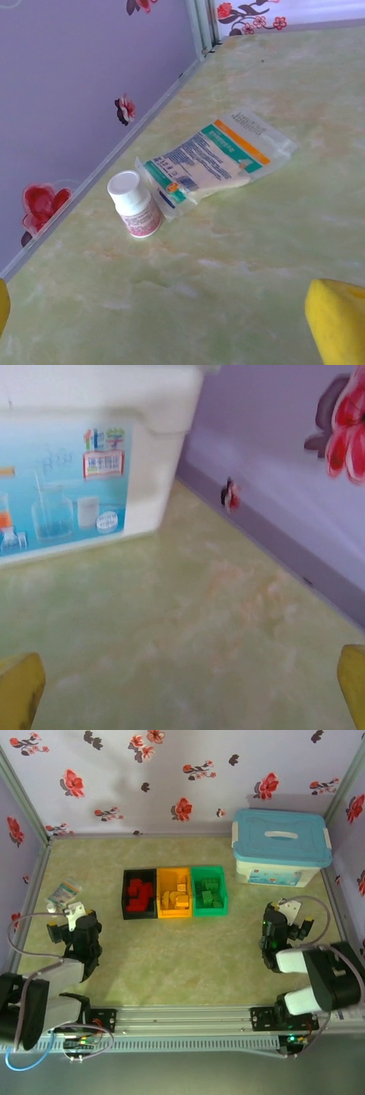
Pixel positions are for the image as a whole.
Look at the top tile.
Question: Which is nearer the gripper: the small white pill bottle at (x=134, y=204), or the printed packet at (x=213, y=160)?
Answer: the small white pill bottle

